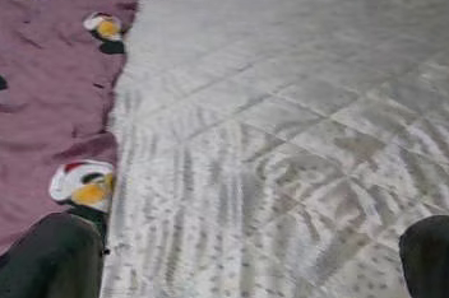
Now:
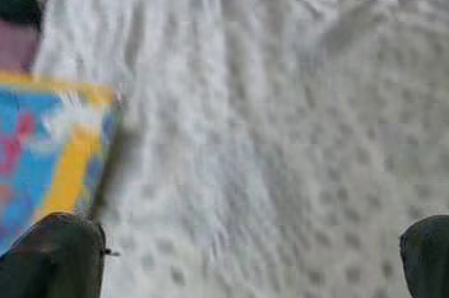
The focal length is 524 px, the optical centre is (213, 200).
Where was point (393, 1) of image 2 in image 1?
[377, 220]
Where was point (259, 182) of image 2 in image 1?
out of view
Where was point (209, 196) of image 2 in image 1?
out of view
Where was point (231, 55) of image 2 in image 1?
[244, 277]
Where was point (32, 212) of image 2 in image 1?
out of view
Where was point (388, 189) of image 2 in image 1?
out of view
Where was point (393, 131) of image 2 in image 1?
out of view
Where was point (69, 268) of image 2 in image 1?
on the gripper
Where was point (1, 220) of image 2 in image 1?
out of view
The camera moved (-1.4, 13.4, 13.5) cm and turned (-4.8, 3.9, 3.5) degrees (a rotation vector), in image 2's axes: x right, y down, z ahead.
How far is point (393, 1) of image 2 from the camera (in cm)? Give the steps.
In image 1: (377, 220)
Lens distortion: small
Corrected for the turn = (377, 220) rotated by (4.8, -3.9, -3.5) degrees = (338, 167)
Parallax in y = 167 − 1 = 166 px
Pixels from centre = 167 − 200 = -33 px
Depth = (focal length × move down − pixels from centre × move ahead) / parallax = (524 × 13.4 − (-33) × 13.5) / 166 = (7021.6 − (-445.5)) / 166 = 7467.1 / 166 = 45.0 cm
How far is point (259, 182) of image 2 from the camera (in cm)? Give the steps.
In image 1: out of view, so can't triangulate
Depth by eye ≈ 27.3 cm
